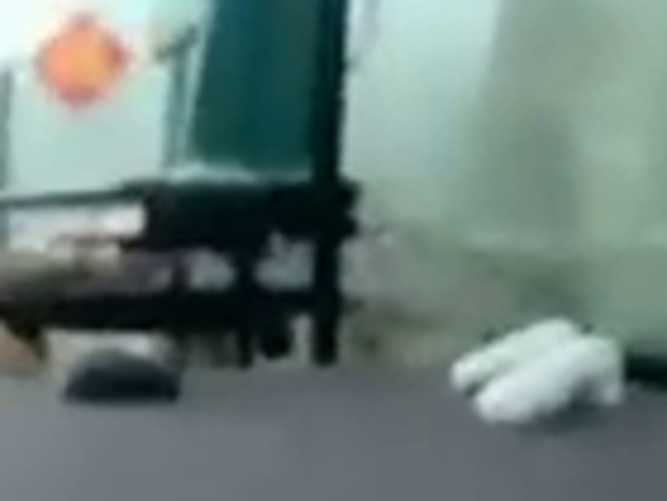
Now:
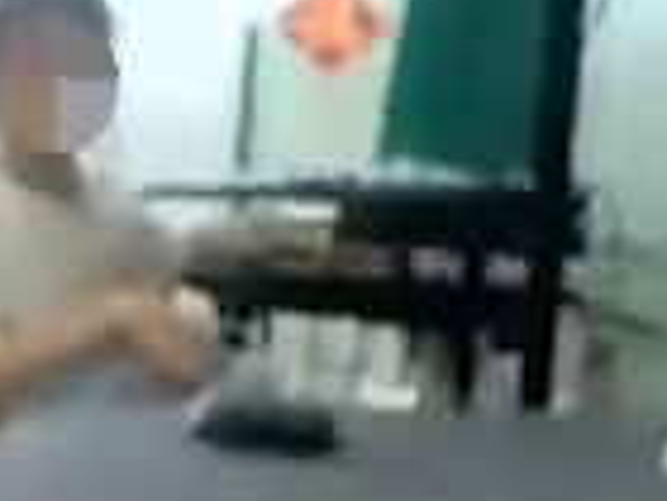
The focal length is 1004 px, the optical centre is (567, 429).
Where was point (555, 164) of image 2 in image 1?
[327, 165]
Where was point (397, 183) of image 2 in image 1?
[201, 181]
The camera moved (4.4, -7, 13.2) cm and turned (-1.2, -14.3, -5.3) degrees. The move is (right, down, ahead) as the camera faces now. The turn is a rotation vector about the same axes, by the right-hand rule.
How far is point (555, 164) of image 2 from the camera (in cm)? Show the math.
Same point in image 1: (327, 165)
Lens distortion: too large to triangulate
Estimated depth: about 92.4 cm
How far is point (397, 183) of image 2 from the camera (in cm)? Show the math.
Same point in image 1: (201, 181)
Lens distortion: too large to triangulate
Estimated depth: about 80.2 cm
